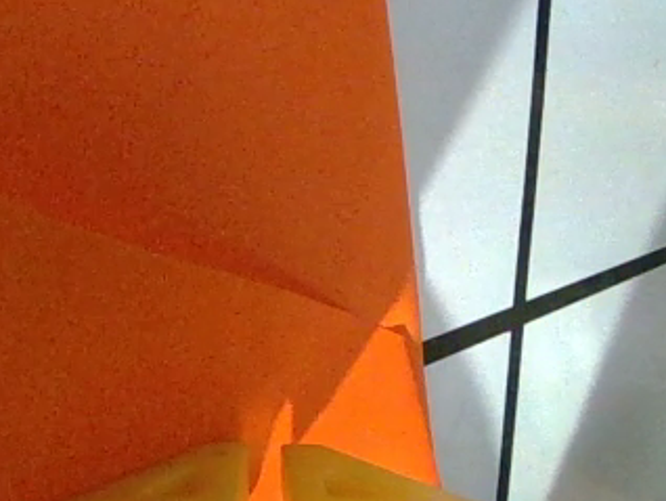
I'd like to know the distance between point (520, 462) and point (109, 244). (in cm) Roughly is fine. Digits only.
10
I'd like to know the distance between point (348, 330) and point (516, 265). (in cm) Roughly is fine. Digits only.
4
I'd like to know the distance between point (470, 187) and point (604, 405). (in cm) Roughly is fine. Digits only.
7
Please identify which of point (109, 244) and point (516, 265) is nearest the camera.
point (109, 244)
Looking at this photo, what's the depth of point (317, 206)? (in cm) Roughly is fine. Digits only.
9
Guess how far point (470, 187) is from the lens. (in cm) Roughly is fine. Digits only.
12
